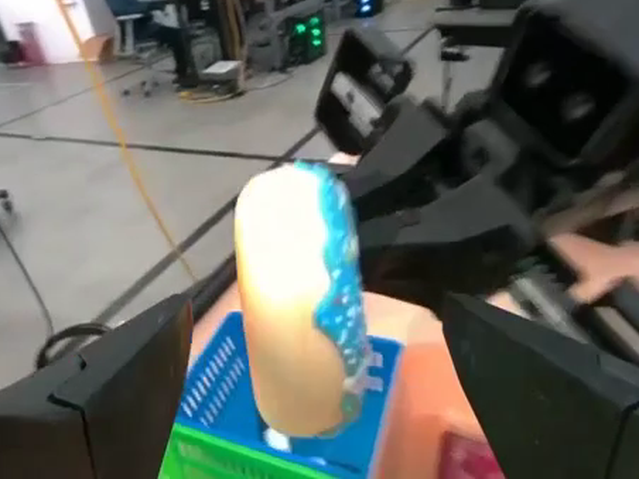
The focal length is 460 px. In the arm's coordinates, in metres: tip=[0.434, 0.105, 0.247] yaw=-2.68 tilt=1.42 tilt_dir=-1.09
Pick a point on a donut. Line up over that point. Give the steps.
Donut: pixel (300, 317)
Where the gripper would land: (317, 309)
Offset right in the picture ≈ -0.004 m
Offset up in the picture ≈ -0.007 m
Picture right, in the arm's axes = (cos(yaw), sin(yaw)) = (cos(-2.68), sin(-2.68)) = (-0.895, -0.445)
Picture up, in the arm's axes = (-sin(yaw), cos(yaw)) = (0.445, -0.895)
Move = offset right · picture right + offset up · picture up = -0.004 · (-0.895, -0.445) + (-0.007) · (0.445, -0.895) = (0.000, 0.008) m
Target = tip + move = (0.434, 0.105) + (0.000, 0.008) = (0.434, 0.113) m
Distance to move = √(0.000² + 0.008²) = 0.008 m
Lined up before moving (within 0.02 m)? 0.008 < 0.02, so yes
